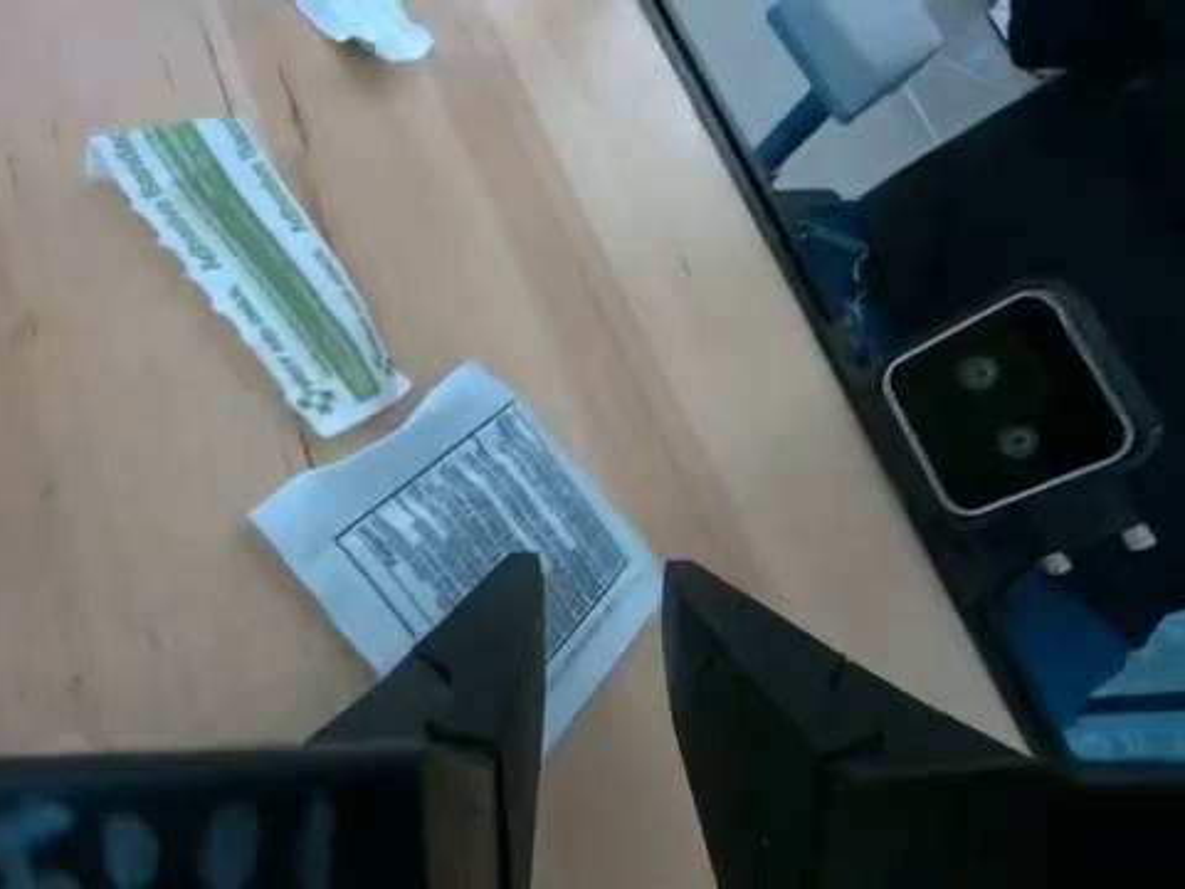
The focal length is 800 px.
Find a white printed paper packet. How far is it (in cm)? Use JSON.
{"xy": [191, 169], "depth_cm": 12.2}
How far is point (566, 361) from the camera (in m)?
0.155
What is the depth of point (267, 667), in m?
0.099
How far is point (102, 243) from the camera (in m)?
0.110
